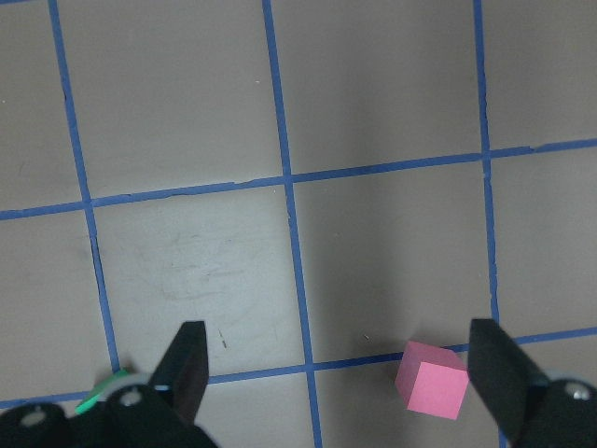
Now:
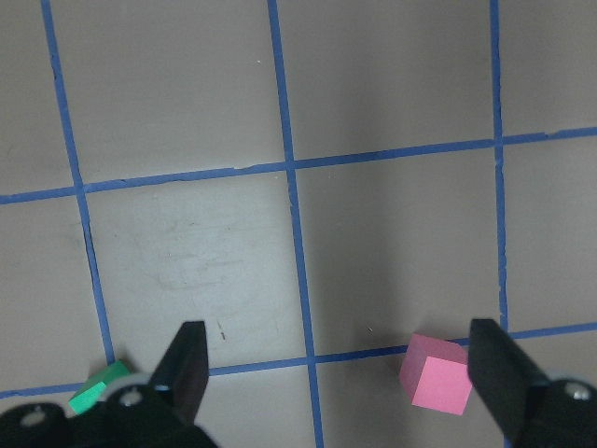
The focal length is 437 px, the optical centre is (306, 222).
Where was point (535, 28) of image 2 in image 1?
[519, 48]
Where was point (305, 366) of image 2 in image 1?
[304, 373]
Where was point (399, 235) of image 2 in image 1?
[393, 245]
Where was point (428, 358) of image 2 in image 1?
[423, 364]
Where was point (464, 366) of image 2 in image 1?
[457, 371]
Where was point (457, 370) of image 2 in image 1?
[451, 375]
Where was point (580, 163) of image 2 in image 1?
[565, 175]
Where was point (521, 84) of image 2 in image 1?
[507, 101]
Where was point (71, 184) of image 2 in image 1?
[79, 199]
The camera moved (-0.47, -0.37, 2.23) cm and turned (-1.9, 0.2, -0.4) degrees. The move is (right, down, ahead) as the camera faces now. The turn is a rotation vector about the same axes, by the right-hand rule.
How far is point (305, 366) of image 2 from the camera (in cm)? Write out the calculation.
Same point in image 1: (304, 373)
Lens distortion: small
Without the rotation = (304, 373) rotated by (1.9, -0.2, 0.4) degrees = (302, 357)
Disparity in y = 357 − 366 = -9 px, too small to triangulate
Estimated depth ≈ 53.3 cm
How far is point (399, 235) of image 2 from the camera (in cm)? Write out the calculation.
Same point in image 1: (393, 245)
Lens distortion: small
Without the rotation = (393, 245) rotated by (1.9, -0.2, 0.4) degrees = (391, 231)
Disparity in x = 391 − 399 = -8 px, too small to triangulate
Estimated depth ≈ 50.9 cm
